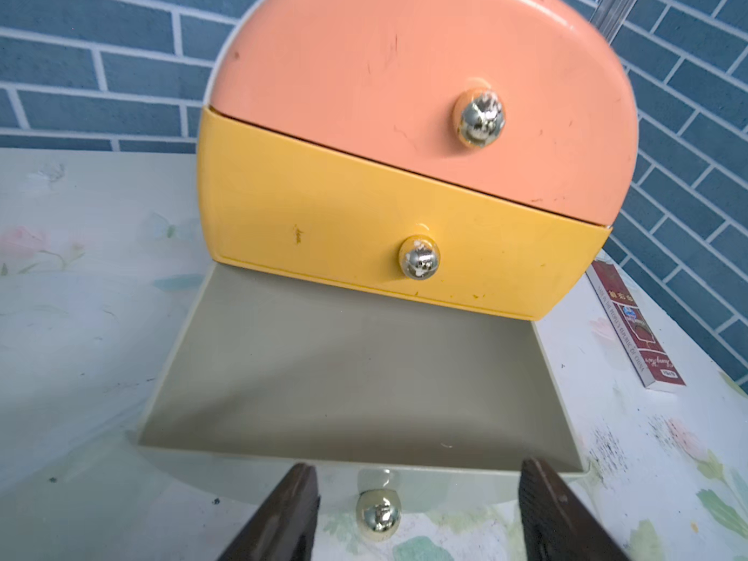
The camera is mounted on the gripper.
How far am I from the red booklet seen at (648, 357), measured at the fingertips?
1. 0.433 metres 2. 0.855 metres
1
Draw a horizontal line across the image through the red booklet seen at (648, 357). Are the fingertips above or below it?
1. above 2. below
2
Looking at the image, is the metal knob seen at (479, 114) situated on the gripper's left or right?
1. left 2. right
2
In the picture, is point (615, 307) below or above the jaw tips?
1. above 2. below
1
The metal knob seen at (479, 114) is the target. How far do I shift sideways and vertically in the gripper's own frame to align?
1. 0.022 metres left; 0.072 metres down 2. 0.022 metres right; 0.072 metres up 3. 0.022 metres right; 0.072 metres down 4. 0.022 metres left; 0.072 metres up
2
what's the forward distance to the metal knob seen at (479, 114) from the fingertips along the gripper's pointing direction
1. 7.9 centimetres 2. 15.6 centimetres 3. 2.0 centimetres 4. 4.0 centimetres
1
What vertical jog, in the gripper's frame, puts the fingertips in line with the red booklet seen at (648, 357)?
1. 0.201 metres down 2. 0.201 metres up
1
